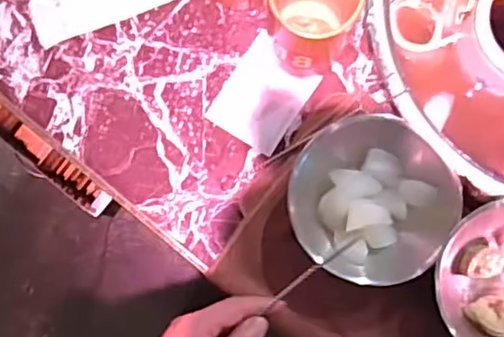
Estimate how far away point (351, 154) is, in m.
0.535
